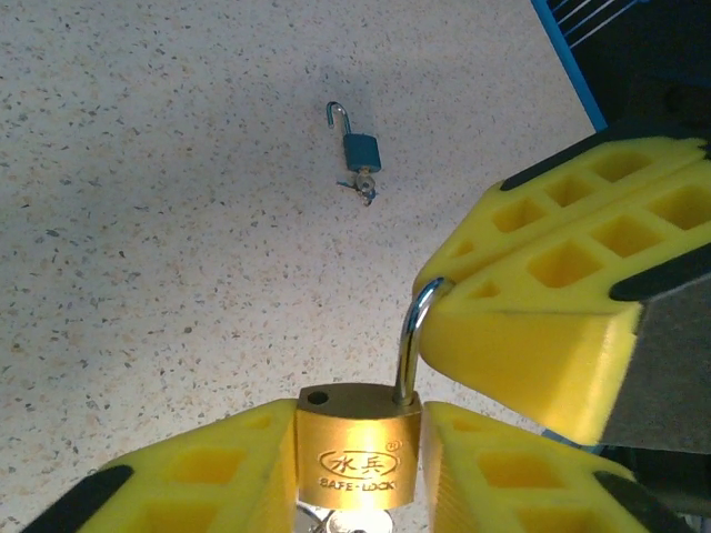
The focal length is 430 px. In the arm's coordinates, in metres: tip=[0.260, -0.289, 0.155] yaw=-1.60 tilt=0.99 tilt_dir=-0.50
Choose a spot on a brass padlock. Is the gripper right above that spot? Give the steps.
Brass padlock: pixel (357, 428)
Going straight down, the gripper lands at: (361, 424)
Gap right in the picture ≈ -0.006 m
Gap up in the picture ≈ 0.000 m
Picture right, in the arm's axes = (cos(yaw), sin(yaw)) = (cos(-1.60), sin(-1.60)) = (-0.029, -1.000)
Picture up, in the arm's axes = (-sin(yaw), cos(yaw)) = (1.000, -0.029)
Move = gap right * picture right + gap up * picture up = -0.006 * (-0.029, -1.000) + 0.000 * (1.000, -0.029) = (0.000, 0.006) m
Target = tip + move = (0.260, -0.289) + (0.000, 0.006) = (0.260, -0.283) m
Distance to move = sqrt(0.000^2 + 0.006^2) = 0.006 m
Lined up (within 0.02 m)? 0.006 < 0.02, so yes
